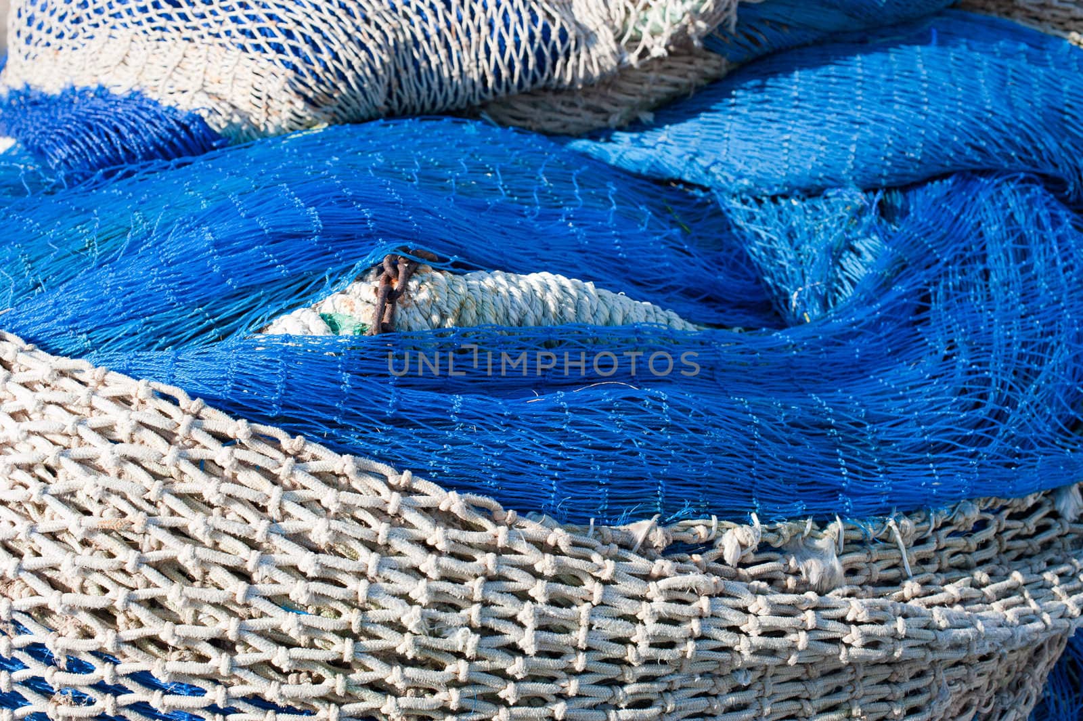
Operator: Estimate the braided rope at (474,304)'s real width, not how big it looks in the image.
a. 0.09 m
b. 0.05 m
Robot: b
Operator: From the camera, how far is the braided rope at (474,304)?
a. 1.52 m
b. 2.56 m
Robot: a
